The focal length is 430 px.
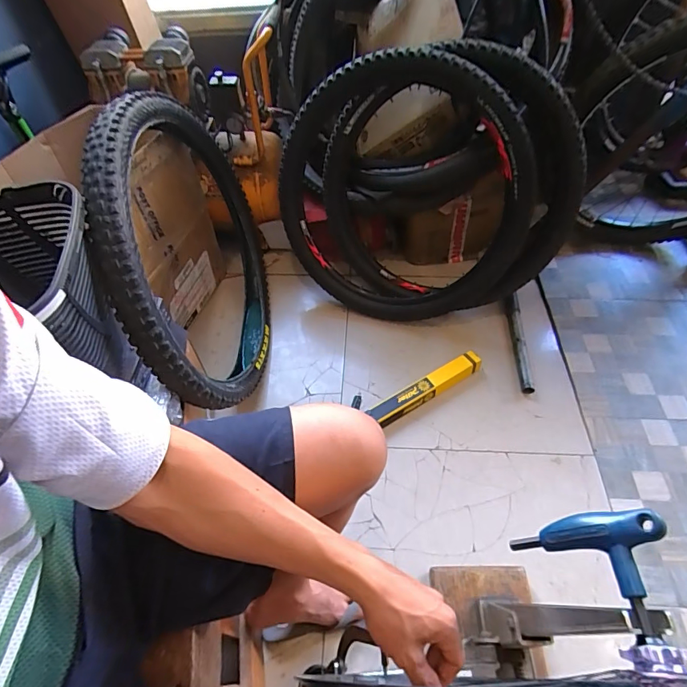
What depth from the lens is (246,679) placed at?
68.8 cm

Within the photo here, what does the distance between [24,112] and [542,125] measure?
1226 millimetres

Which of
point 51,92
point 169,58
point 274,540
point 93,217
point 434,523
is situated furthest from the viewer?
point 51,92

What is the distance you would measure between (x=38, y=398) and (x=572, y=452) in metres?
1.061

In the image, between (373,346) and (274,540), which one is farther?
(373,346)

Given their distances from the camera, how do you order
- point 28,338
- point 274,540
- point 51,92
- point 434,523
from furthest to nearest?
point 51,92
point 434,523
point 274,540
point 28,338

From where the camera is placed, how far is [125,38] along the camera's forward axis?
1121 millimetres

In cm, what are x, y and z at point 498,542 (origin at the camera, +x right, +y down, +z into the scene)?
(32.1, 41.0, 88.5)

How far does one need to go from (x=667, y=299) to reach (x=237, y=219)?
1316 millimetres

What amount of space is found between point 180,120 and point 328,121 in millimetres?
380

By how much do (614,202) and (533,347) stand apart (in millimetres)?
675

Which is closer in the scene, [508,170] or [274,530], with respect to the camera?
[274,530]

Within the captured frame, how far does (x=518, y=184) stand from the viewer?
1.004 meters

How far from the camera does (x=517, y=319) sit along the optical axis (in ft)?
4.003

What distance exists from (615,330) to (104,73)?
1.526m

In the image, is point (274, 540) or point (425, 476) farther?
point (425, 476)

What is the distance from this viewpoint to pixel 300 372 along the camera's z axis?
117.6cm

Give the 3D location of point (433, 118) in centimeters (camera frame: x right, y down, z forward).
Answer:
(22.5, -56.3, 107.2)

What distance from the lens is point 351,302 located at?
129.0 cm

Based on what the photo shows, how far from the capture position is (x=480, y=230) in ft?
4.335

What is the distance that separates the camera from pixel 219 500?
1.202ft

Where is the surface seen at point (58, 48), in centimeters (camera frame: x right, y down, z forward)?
(-82.7, -85.5, 124.5)

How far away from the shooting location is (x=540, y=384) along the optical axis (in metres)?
1.128
